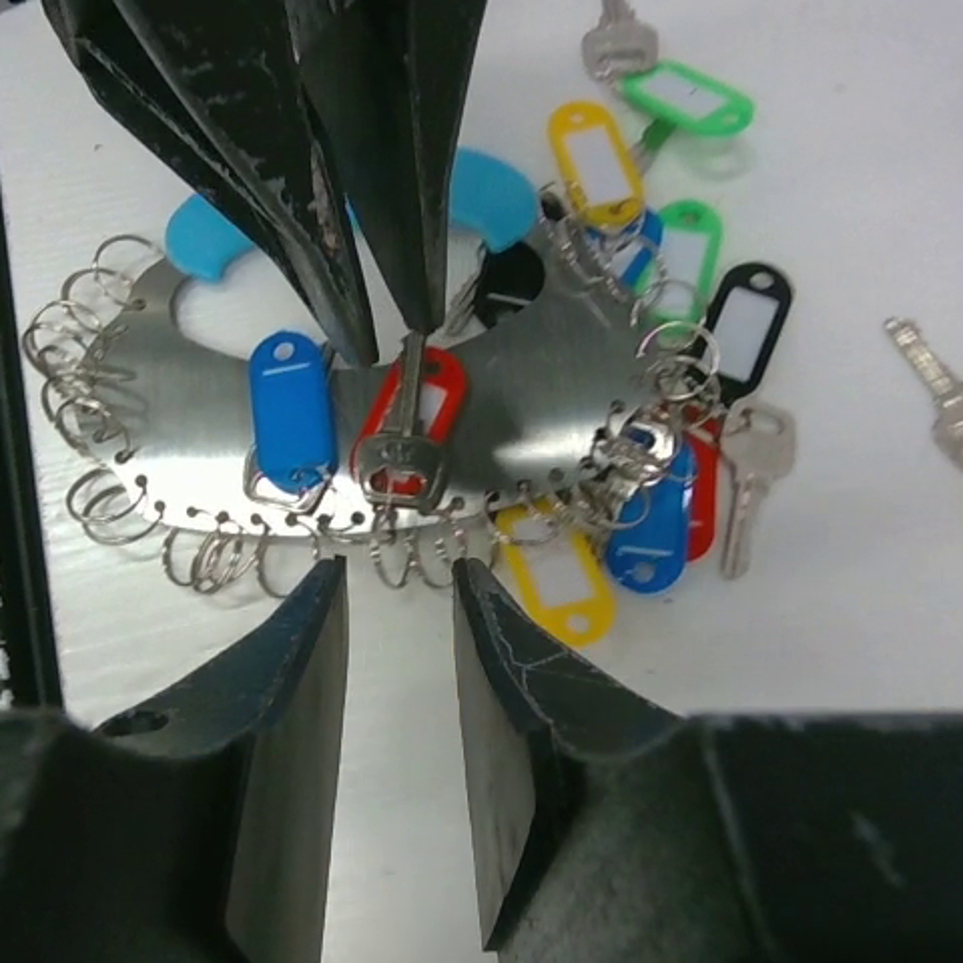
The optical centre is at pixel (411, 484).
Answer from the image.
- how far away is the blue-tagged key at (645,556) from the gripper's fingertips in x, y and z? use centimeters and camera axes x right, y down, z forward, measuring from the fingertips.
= (6.8, 0.4, 7.1)
